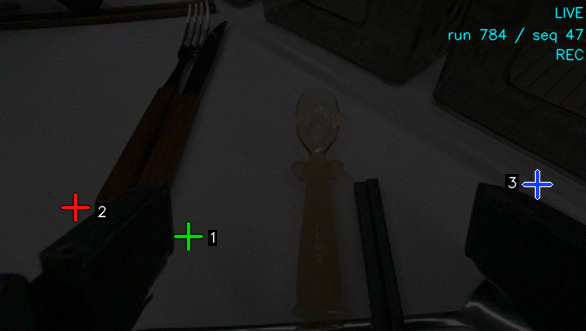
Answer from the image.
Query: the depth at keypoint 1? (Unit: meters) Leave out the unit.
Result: 0.156
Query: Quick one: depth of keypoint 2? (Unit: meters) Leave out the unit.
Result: 0.169
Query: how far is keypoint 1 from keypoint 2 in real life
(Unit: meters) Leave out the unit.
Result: 0.068
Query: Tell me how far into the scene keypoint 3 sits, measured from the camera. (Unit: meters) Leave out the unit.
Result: 0.169
